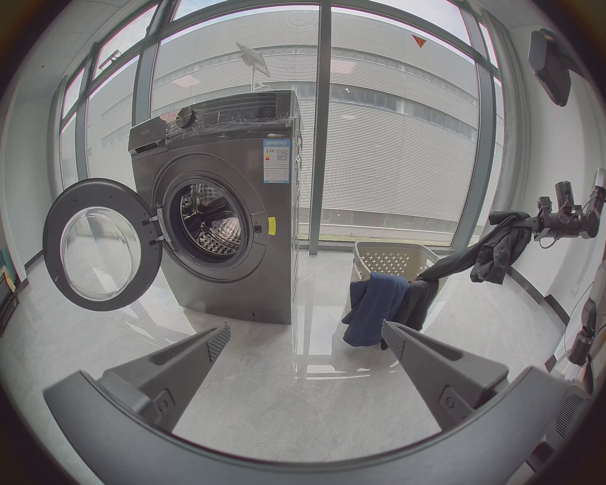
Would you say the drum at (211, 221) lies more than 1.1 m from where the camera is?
No.
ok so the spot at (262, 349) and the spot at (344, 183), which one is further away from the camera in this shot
It would be the spot at (344, 183).
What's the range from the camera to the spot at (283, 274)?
0.54 m, roughly.
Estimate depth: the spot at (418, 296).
Somewhere near 0.47 m.
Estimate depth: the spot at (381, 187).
About 1.15 m.
